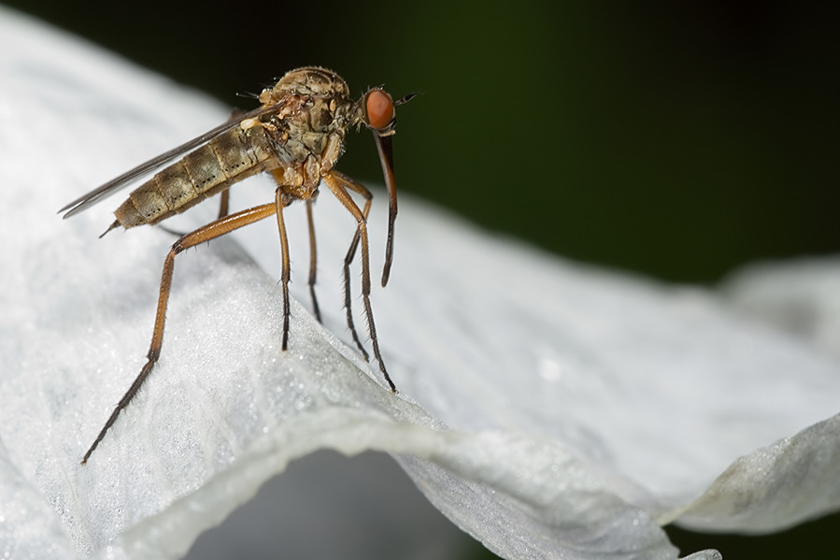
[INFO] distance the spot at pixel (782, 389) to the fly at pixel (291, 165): 17 millimetres
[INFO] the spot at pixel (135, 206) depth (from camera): 47 millimetres
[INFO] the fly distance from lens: 50 millimetres
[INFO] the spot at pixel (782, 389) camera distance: 57 millimetres
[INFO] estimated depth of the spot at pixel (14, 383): 43 millimetres
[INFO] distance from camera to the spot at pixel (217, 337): 41 millimetres
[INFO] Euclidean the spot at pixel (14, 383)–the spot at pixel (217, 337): 5 millimetres
